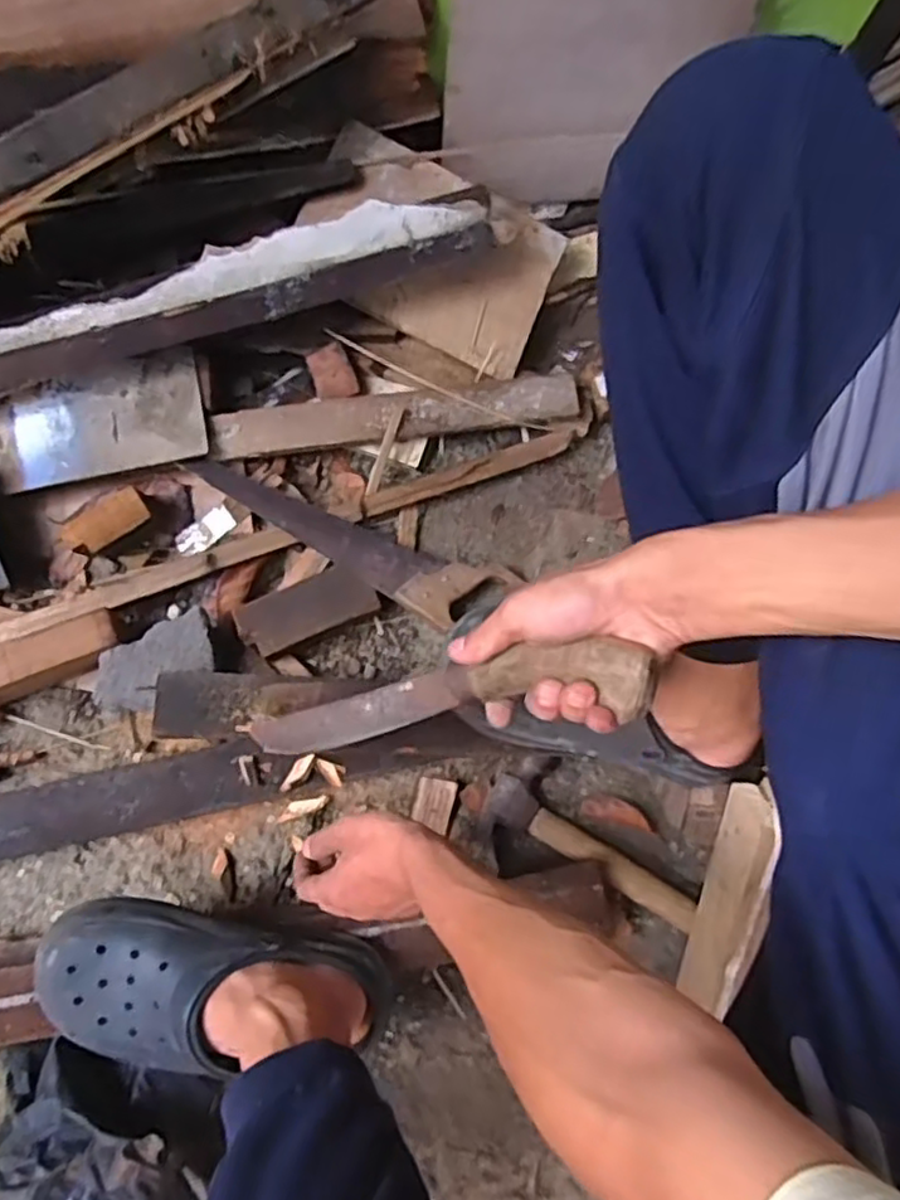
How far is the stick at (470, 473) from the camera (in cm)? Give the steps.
Edges: (363, 511), (578, 435)
Actual span across the line of sight ≈ 24.0 cm
Span in pixels = √((578 − 363)² + (511 − 435)²) = 228 px
Focal length ≈ 790 px
Distance from the camera = focal length × actual span / span in pixels = 790 × 24.0 / 228 = 83.2 cm
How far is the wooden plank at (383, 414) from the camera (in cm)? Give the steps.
Edges: (209, 435), (579, 398)
Actual span across the line of sight ≈ 38.4 cm
Span in pixels = √((579 − 209)² + (435 − 398)²) = 372 px
Distance from the camera = focal length × actual span / span in pixels = 790 × 38.4 / 372 = 81.5 cm
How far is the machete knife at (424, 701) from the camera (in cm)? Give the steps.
Edges: (249, 725), (655, 683)
Actual span across the line of sight ≈ 27.3 cm
Span in pixels = √((655 − 249)² + (725 − 683)²) = 408 px
Distance from the camera = focal length × actual span / span in pixels = 790 × 27.3 / 408 = 52.9 cm
